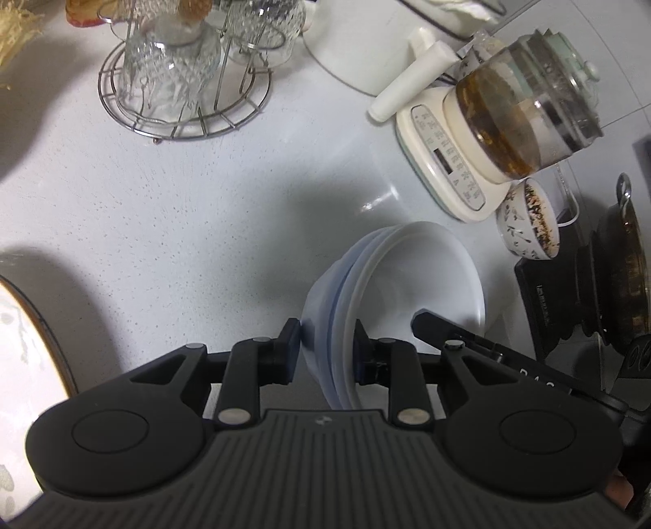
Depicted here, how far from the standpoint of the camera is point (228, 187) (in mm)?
230

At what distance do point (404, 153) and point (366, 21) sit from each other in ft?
0.519

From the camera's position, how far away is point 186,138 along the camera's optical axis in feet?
0.708

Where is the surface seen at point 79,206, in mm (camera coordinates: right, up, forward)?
(-182, 37, 170)

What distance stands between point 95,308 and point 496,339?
431 millimetres

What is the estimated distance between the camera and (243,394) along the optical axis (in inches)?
2.71

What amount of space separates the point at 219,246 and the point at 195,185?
2.07 inches

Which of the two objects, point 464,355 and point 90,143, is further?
point 90,143

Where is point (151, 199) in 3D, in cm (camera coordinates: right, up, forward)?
(-12.9, 4.2, 19.8)

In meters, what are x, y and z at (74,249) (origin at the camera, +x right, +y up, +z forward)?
(-0.179, 0.004, 0.163)

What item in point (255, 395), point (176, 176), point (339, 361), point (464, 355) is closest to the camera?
point (255, 395)

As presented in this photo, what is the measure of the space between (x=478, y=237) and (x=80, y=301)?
42.9 centimetres

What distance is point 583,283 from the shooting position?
42.4 cm

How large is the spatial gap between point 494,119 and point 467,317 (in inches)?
9.65

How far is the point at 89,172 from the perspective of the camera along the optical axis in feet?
0.581

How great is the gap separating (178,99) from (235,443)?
0.208 metres

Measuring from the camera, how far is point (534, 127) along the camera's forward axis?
0.832 ft

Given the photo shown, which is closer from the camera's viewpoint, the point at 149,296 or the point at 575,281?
the point at 149,296

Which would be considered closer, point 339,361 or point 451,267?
point 339,361

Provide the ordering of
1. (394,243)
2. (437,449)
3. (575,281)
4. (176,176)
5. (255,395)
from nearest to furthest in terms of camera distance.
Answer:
1. (437,449)
2. (255,395)
3. (394,243)
4. (176,176)
5. (575,281)

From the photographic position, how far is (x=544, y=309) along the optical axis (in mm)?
406

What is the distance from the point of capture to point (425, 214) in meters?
0.325

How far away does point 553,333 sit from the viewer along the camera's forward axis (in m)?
0.411
